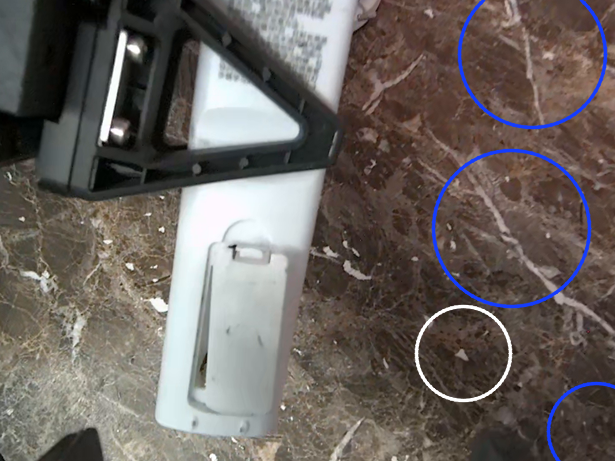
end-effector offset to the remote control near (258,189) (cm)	0.6 left / 2.9 up / 7.2 forward
